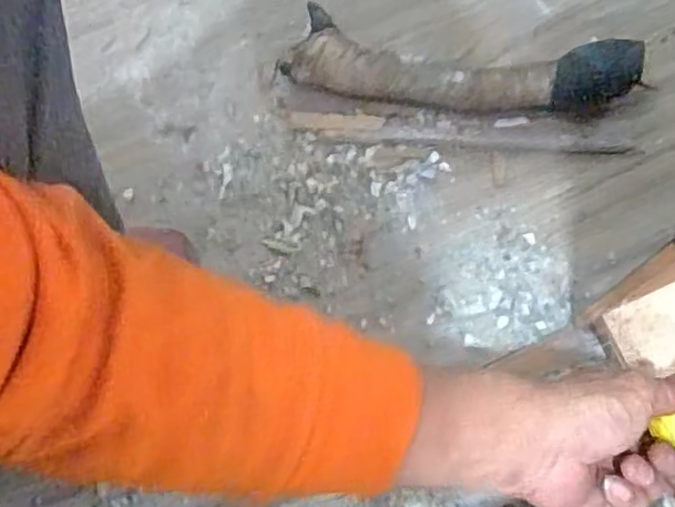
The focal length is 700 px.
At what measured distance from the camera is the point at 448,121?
1.996 ft

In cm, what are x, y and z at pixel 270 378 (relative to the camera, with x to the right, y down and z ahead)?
(-2.7, 5.2, 30.0)

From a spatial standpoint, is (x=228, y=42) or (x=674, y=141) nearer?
(x=674, y=141)

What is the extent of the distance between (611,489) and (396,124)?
35.1 cm

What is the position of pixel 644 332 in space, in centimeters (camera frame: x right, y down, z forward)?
(22.7, 5.8, 50.8)

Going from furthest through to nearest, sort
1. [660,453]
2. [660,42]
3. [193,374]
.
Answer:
[660,42]
[660,453]
[193,374]

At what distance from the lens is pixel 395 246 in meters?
0.597

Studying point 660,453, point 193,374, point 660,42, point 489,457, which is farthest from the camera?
point 660,42

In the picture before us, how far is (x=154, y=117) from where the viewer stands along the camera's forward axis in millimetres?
647

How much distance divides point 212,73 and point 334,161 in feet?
0.485

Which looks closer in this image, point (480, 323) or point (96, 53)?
point (480, 323)

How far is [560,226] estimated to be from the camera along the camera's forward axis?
0.590 metres

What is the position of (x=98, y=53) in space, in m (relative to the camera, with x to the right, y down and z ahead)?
(-0.222, -0.187, 0.666)

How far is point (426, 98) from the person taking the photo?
0.606 meters

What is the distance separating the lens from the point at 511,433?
0.345m

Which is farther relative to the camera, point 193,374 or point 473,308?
point 473,308

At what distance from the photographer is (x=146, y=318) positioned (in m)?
0.286

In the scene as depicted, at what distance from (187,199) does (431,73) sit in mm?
240

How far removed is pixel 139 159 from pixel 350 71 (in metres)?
0.203

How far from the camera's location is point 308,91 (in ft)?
2.077

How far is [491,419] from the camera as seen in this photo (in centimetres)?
34.6

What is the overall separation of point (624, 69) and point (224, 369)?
436mm

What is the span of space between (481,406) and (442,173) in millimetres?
300
